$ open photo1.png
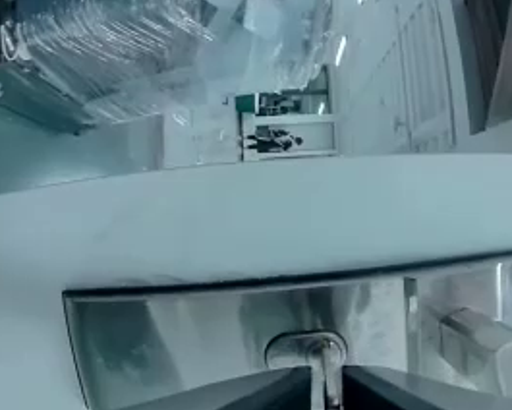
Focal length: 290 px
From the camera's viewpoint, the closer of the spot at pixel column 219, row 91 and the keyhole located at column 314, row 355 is the keyhole located at column 314, row 355.
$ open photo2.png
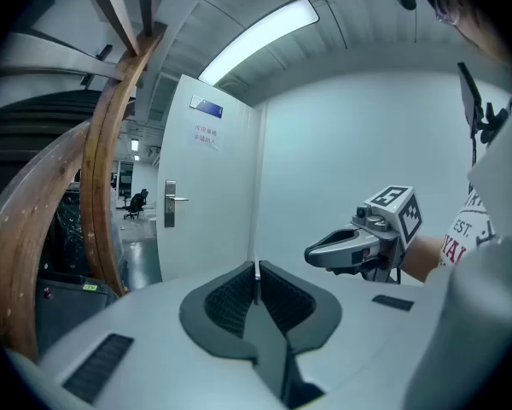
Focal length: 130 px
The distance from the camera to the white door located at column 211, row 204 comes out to 1.05 m.
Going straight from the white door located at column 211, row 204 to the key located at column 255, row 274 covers 1.02 m.
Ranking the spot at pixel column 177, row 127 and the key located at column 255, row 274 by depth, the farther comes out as the spot at pixel column 177, row 127.
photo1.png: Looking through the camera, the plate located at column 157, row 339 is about 0.14 m away.
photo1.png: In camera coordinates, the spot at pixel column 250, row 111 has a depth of 5.49 m.
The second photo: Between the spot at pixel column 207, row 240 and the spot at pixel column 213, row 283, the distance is 1.10 m.
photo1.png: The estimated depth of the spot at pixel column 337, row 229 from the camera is 0.14 m.
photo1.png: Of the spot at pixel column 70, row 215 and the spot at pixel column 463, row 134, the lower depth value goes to the spot at pixel column 70, row 215.
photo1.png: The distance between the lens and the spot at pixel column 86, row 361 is 0.14 m.
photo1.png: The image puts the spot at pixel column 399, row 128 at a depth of 3.13 m.
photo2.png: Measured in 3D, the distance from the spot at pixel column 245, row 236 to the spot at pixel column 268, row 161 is 0.80 m.
